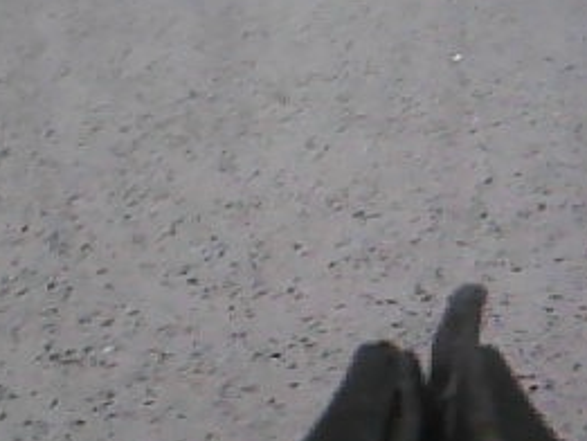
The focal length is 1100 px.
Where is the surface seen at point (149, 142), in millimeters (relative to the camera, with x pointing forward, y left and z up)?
(339, 43, 23)

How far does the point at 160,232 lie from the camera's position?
0.29 m

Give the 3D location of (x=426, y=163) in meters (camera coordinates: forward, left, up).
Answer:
(0.319, -0.039, 0.017)

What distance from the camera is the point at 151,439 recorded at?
8.75 inches

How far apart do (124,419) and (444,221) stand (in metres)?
0.10

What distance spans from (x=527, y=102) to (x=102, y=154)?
135 mm

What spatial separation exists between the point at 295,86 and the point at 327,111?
0.02 m

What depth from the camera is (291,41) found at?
0.41 metres

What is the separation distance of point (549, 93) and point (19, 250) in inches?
6.96

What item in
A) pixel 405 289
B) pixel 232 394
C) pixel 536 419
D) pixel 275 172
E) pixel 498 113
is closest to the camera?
pixel 536 419

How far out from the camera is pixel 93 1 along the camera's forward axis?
45.8 cm

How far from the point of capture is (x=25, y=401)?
23.5 cm

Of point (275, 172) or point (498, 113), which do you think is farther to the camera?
point (498, 113)

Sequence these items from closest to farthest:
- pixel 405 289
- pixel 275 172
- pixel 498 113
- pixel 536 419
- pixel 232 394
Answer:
pixel 536 419 → pixel 232 394 → pixel 405 289 → pixel 275 172 → pixel 498 113

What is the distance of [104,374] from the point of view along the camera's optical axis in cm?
24.2

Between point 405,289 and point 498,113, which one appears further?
point 498,113

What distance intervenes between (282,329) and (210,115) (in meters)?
0.12

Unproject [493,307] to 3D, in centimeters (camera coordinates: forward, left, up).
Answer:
(25.4, -4.6, -2.0)

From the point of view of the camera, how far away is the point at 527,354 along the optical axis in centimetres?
23.8

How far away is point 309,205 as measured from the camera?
0.988ft

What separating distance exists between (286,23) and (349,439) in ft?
1.13

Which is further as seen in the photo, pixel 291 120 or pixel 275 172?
pixel 291 120

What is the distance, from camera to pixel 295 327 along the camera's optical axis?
0.25m
